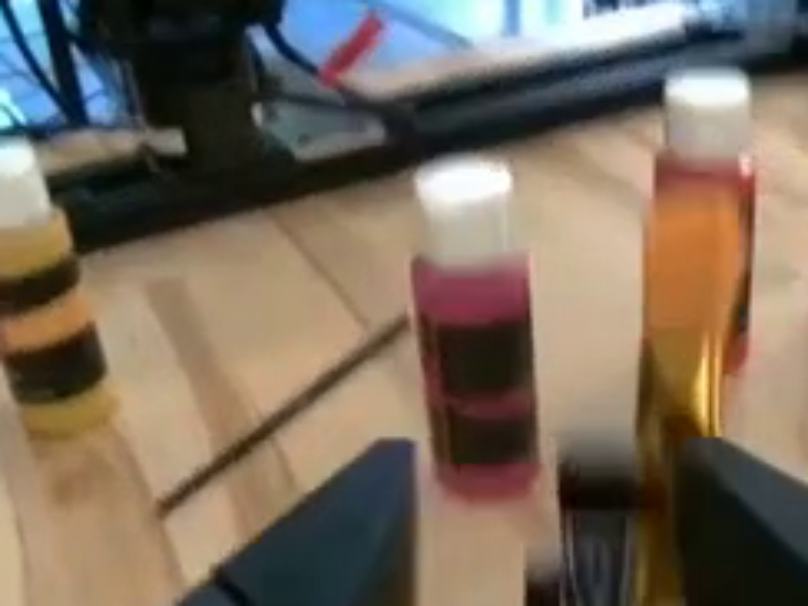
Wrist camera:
How far should the magenta bottle at 468,266 move left/right, up/down and forward/back, in the camera's frame, to reach where the yellow-orange bottle at 21,250 is?
(A) right by 14 cm, up by 1 cm and forward by 5 cm
(B) left by 14 cm, up by 1 cm and forward by 5 cm
(B)
I'm curious, is the magenta bottle at 468,266 wider than 1.6 cm?
(A) Yes
(B) No
(A)
